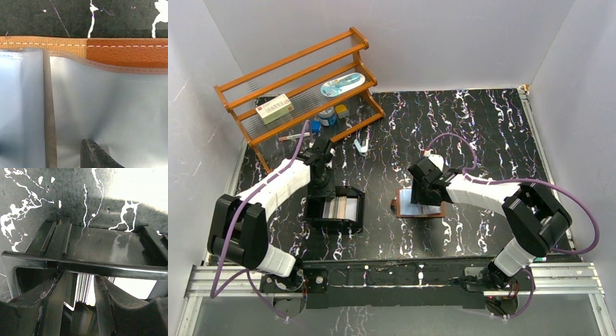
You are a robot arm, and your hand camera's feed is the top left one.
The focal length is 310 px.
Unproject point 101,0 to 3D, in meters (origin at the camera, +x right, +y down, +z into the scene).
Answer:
(0.007, -0.034, 0.130)

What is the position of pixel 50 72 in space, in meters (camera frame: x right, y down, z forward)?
(-0.015, -0.005, 0.135)

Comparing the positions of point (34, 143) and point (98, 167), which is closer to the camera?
point (98, 167)

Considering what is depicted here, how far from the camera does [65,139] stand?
14.7 cm

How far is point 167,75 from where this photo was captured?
5.24 inches

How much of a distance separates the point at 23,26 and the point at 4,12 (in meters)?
0.010

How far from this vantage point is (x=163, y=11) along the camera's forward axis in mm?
130

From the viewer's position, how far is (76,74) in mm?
135

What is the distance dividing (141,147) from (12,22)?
0.082m

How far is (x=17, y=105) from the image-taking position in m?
0.136

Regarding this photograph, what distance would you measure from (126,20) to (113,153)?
6.1 centimetres

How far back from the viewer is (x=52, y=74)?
136 millimetres

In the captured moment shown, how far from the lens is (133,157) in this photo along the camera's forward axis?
146 mm

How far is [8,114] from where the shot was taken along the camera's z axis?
138 mm

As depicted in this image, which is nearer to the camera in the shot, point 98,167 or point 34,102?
point 98,167

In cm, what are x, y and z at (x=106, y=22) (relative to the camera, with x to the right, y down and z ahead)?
(0.9, -2.5, 13.2)

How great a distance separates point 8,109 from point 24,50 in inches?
1.11

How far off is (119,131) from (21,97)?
4.8 centimetres

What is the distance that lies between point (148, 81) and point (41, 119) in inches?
2.01

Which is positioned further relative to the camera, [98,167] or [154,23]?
[154,23]

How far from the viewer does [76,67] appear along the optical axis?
0.135m
